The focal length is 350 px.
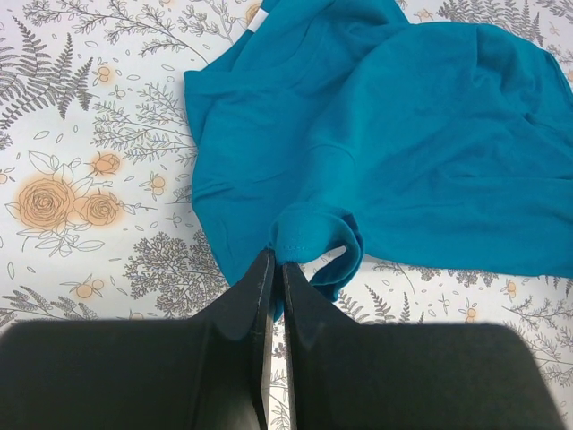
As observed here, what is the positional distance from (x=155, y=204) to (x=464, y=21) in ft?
1.360

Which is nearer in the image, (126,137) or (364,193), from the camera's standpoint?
(126,137)

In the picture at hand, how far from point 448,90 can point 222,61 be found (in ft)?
0.759

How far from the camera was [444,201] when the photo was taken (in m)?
0.365

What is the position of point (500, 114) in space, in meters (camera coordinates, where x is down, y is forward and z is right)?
(-0.117, 0.391, 0.249)

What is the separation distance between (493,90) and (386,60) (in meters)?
0.145

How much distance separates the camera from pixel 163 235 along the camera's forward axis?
0.300 meters

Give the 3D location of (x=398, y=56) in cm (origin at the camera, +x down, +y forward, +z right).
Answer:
(-15.6, 33.8, 11.6)

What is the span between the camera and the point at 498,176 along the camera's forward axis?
1.249 ft

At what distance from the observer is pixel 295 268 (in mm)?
122

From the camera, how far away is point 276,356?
1.013ft

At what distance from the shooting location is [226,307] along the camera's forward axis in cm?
8.6

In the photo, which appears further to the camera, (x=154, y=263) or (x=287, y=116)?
(x=287, y=116)

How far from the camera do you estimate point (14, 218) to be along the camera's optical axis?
0.274 meters

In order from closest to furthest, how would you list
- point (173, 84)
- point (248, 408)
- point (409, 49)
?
point (248, 408) → point (173, 84) → point (409, 49)

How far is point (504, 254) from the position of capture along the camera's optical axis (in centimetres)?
37.5

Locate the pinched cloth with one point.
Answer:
[309,237]

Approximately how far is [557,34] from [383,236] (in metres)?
0.382
